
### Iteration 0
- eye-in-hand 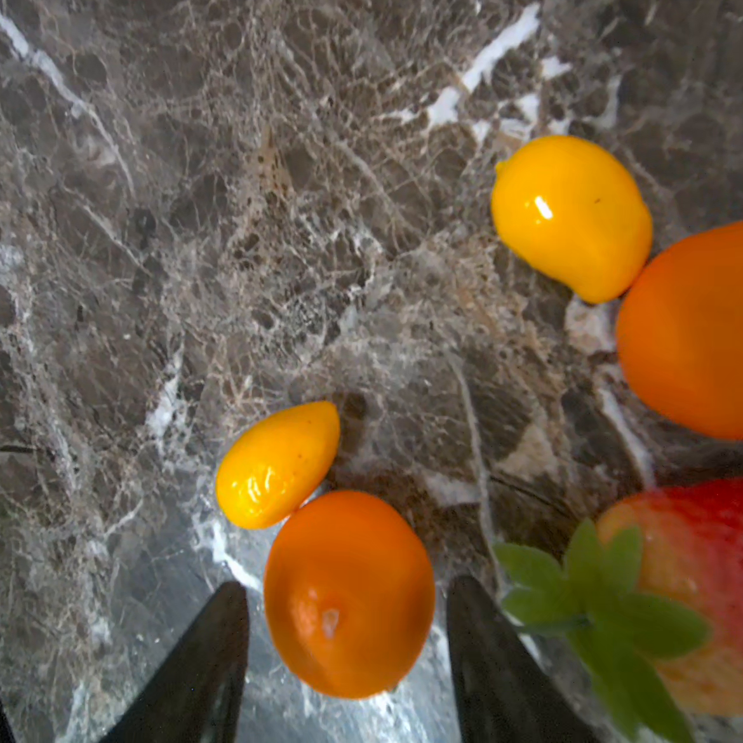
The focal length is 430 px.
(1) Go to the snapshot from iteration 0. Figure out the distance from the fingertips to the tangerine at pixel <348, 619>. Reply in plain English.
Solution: The separation between the fingertips and the tangerine at pixel <348, 619> measures 0.007 meters.

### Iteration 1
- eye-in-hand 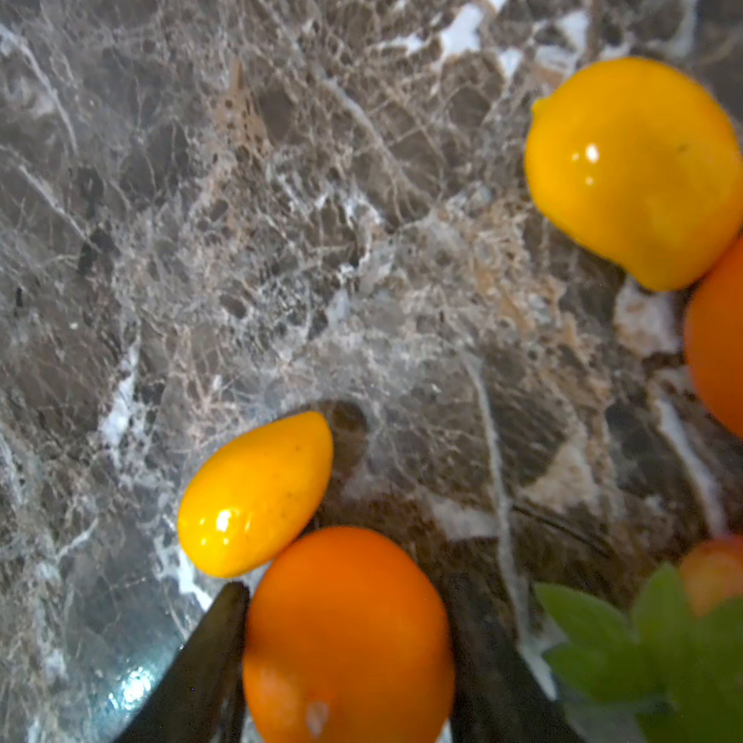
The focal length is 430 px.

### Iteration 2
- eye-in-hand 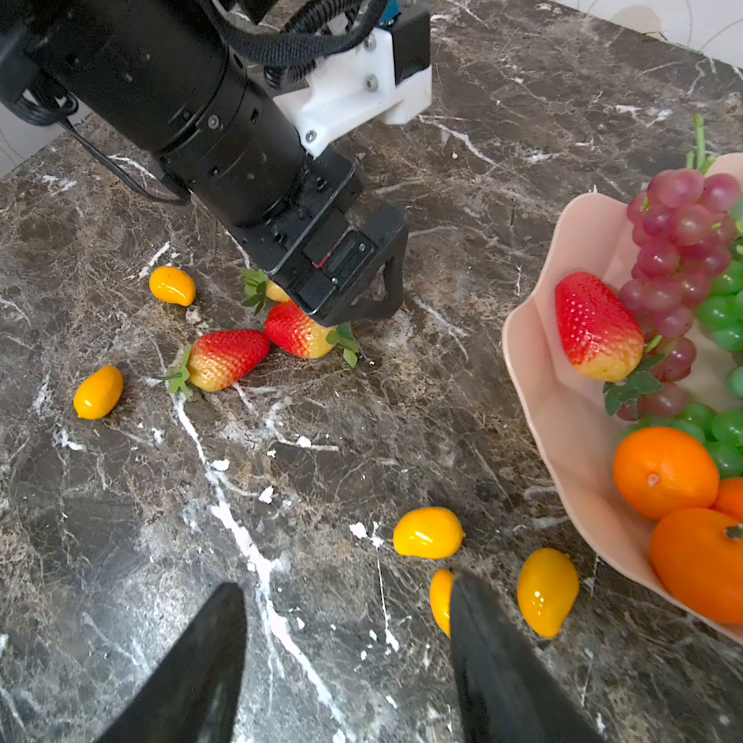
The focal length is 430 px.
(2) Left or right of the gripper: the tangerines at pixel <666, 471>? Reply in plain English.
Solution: Aligning the TCP with the tangerines at pixel <666, 471> requires a shift to the right.
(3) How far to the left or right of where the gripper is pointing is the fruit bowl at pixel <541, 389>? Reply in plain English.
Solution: The off-center distance of the fruit bowl at pixel <541, 389> from the gripper centerline is 0.109 meters right.
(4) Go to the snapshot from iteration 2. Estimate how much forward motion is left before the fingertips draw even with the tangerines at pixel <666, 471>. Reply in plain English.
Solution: Ignoring sideways offset, the tangerines at pixel <666, 471> are ahead of the fingertips along the gripper's axis by 0.094 meters.
